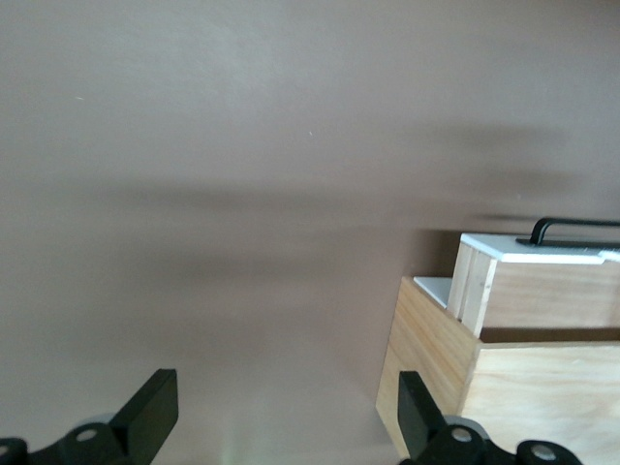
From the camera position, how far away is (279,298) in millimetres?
569

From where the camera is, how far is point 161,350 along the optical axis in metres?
0.55

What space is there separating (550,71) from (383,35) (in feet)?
0.88

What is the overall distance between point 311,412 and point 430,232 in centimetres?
36.8

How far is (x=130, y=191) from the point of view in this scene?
475 mm

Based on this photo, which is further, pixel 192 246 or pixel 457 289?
pixel 192 246

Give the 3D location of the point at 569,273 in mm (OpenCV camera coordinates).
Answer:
(346, 50, 503)

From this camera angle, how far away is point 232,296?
1.808ft

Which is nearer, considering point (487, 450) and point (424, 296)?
point (487, 450)

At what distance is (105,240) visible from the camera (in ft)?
1.60

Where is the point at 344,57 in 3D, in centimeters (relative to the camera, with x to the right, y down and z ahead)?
(4.0, -23.0, 48.1)

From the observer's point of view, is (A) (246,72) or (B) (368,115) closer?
(A) (246,72)

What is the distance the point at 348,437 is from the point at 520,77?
664 mm

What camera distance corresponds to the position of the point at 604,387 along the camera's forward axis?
0.47 m

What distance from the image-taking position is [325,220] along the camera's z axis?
0.55 m

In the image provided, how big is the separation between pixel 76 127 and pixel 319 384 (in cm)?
51.6

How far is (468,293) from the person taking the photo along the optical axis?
1.470 feet

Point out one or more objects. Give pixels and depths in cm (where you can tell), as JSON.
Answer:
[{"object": "box", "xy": [430, 373], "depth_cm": 49.8}, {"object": "handle", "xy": [579, 222]}]
